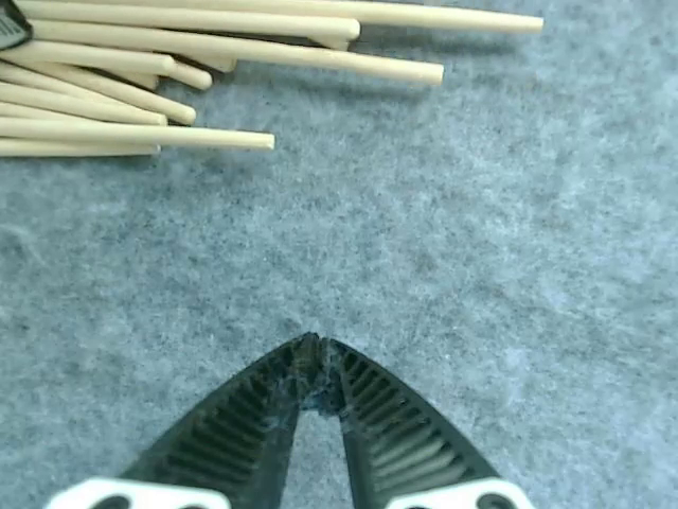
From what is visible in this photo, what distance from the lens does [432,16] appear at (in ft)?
0.47

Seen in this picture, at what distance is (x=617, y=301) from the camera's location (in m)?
0.14

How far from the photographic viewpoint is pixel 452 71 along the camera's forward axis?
15.0cm

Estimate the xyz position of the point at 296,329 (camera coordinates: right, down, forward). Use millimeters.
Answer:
(-16, 22, 138)

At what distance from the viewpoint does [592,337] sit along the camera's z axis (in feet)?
0.45

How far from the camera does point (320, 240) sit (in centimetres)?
14.2

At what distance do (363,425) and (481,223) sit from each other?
0.07 metres

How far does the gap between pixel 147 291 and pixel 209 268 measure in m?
0.02

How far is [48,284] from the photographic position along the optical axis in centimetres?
14.2

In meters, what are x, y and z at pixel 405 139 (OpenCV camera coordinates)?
(0.017, -0.036, 0.147)

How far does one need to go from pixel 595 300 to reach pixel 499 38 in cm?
8.6

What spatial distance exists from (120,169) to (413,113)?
9.2 cm

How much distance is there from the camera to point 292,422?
101mm

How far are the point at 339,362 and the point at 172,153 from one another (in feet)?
0.28

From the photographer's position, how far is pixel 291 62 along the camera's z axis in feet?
0.48

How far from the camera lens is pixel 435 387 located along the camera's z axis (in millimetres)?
135

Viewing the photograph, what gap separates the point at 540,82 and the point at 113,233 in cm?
13.9

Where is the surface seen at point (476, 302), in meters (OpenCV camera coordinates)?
(0.036, 0.014, 0.138)
